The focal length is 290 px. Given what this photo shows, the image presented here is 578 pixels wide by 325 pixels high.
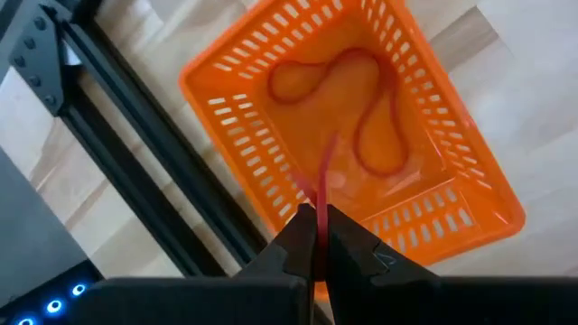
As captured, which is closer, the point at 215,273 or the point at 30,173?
the point at 215,273

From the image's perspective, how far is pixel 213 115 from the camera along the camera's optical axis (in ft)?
0.544

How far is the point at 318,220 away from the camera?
0.092 metres

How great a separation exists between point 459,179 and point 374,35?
0.325ft

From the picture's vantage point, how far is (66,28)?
216 mm

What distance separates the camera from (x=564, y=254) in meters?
0.175

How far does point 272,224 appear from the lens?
16.3cm

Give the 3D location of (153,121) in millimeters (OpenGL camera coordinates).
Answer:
(-105, 33, -221)

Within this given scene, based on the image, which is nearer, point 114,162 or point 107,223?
point 114,162

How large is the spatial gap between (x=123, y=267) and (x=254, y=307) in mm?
316

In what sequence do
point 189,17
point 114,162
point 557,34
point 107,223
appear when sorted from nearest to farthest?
point 557,34 < point 189,17 < point 114,162 < point 107,223

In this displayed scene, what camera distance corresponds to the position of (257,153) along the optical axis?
0.600 ft

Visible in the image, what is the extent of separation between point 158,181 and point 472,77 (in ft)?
0.792

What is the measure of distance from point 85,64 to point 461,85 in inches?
10.34

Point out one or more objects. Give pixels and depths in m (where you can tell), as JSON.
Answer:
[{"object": "orange basket", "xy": [433, 153], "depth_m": 0.181}, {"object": "red rubber band", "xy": [324, 171]}]

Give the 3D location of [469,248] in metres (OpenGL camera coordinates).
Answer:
(0.084, -0.039, -0.137)

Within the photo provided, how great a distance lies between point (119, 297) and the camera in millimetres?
36

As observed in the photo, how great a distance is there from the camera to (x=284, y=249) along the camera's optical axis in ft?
0.232
